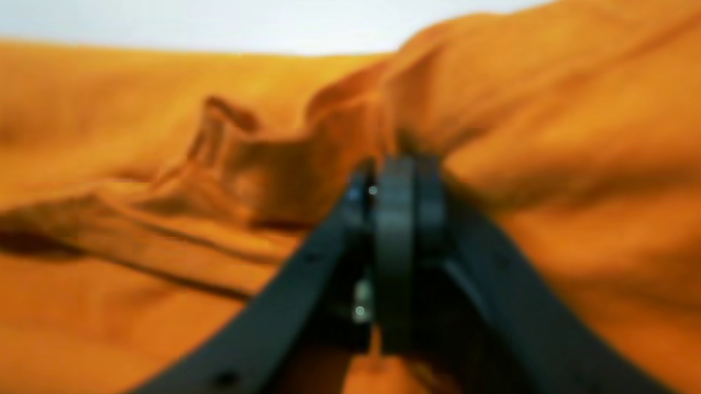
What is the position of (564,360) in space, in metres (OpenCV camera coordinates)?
(0.028, 0.021, 0.057)

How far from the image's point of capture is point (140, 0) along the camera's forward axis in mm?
179

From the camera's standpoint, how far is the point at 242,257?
0.131m

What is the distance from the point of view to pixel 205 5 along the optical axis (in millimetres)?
166

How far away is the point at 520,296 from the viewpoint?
7.0 cm

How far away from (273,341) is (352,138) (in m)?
0.069

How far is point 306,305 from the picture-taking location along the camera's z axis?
0.071m

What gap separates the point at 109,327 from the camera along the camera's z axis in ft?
0.485

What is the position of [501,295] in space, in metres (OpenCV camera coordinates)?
(0.024, 0.015, 0.070)

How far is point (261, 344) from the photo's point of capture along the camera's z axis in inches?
2.53

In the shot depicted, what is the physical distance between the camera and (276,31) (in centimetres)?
15.1

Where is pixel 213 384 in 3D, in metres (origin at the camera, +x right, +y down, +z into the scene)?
(-0.016, 0.023, 0.058)

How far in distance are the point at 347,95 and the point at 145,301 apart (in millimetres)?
86

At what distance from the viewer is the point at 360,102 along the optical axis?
0.122 metres

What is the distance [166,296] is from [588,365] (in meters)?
0.123
